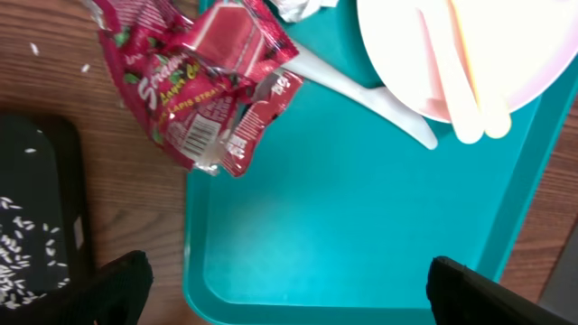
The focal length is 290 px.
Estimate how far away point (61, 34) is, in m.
0.195
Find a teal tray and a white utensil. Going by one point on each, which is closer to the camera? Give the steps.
Teal tray: at (318, 234), depth ≈ 26.4 cm
White utensil: at (461, 99), depth ≈ 21.2 cm
Depths: 21.2 < 26.4
Closer to the camera: white utensil
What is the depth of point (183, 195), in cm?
24.0
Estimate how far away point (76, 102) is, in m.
0.208
